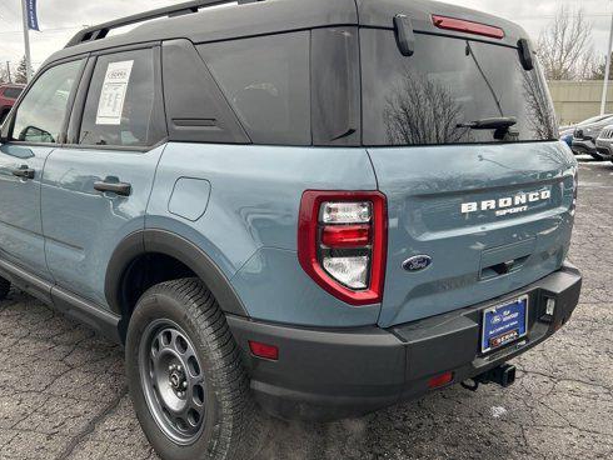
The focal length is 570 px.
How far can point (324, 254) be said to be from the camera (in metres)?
1.87

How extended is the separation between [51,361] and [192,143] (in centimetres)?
194

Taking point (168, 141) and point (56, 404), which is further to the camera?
point (56, 404)

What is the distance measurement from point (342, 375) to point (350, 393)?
0.08 metres

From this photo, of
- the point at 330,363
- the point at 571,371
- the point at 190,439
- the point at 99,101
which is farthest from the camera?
the point at 571,371

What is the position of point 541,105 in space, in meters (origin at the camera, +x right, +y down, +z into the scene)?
(1.11, -0.59, 2.79)

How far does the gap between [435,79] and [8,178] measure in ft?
8.77

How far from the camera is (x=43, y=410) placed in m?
2.86

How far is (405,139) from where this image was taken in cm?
204

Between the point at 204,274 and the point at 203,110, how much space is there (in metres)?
0.68

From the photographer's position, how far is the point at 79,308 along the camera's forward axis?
2927 mm

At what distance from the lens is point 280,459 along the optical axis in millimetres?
2529

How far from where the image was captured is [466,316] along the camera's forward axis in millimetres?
2152

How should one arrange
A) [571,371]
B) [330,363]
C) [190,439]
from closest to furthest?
[330,363] → [190,439] → [571,371]

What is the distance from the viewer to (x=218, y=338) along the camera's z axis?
6.97 ft

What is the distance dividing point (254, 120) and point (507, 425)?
1978 millimetres

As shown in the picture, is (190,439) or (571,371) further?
(571,371)

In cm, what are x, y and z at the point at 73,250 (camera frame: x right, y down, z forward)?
(-120, 11, 288)

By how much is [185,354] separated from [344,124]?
1158mm

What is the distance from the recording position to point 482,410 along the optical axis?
3.03 meters

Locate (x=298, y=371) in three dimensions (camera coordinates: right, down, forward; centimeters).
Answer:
(-3, 48, 194)

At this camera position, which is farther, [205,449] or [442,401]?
[442,401]

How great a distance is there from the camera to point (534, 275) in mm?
2577
